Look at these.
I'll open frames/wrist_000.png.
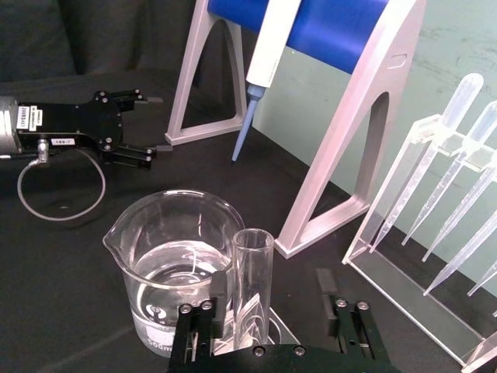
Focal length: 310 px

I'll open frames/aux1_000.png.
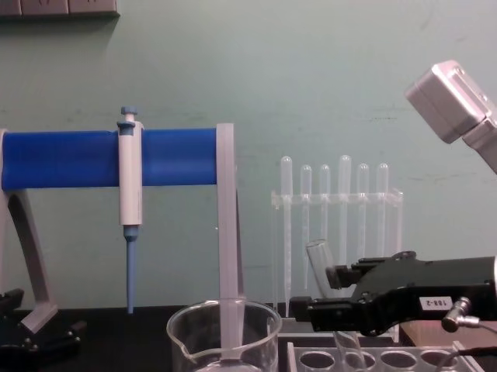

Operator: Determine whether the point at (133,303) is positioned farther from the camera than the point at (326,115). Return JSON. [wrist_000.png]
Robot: {"answer": false}
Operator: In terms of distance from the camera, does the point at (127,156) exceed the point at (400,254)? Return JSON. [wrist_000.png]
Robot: {"answer": false}
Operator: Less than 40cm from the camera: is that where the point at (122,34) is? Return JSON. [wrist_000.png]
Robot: {"answer": false}
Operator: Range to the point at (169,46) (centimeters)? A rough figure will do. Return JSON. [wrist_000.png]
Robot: {"answer_cm": 76}
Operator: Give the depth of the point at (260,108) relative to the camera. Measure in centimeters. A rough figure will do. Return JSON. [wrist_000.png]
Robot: {"answer_cm": 98}
